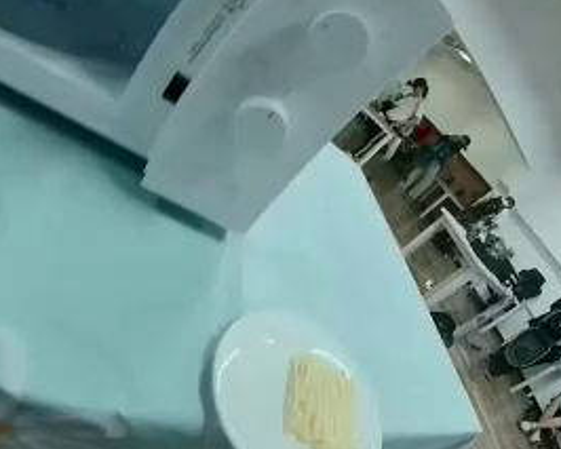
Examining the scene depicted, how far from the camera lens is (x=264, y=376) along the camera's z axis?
0.211m

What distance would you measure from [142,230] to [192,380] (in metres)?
0.121

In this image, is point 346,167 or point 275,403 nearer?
point 275,403

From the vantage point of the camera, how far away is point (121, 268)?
21.6cm

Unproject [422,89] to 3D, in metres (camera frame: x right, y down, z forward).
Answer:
(1.734, -1.862, 3.916)

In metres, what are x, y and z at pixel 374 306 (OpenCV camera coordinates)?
(0.123, 0.108, 0.402)

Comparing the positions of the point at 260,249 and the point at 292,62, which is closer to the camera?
the point at 292,62

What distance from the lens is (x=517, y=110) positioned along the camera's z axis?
388.9cm

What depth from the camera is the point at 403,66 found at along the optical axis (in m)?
0.207

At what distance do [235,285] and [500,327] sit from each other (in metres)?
4.805

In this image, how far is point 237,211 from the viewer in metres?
0.279

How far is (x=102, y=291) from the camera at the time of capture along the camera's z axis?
19.6 cm

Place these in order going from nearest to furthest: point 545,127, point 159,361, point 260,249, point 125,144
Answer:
point 159,361 < point 125,144 < point 260,249 < point 545,127

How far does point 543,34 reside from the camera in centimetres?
314.3

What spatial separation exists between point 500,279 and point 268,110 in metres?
2.314

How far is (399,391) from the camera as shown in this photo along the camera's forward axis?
0.302m

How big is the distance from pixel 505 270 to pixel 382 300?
6.924ft

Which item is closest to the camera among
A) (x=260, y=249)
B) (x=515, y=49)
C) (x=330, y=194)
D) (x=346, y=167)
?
(x=260, y=249)

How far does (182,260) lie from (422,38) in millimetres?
233

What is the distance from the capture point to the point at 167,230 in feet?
0.879

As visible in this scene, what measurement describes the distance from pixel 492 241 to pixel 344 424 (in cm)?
241.2

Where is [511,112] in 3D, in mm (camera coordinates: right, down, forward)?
(3199, -1863, 3921)
